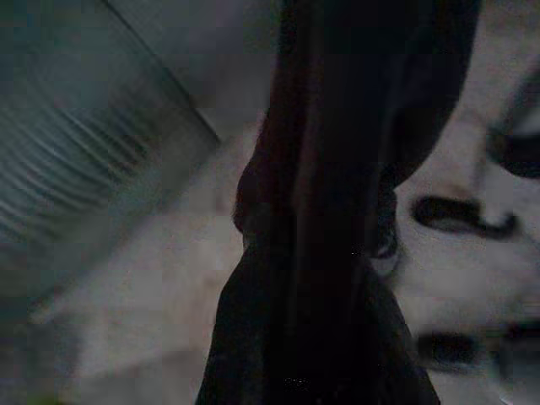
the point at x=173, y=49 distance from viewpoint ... 467 mm
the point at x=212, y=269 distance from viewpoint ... 779 mm
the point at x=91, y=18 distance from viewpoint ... 459 mm
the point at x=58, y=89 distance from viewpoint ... 439 mm
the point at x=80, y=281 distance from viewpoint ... 857 mm
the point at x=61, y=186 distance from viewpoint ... 475 mm
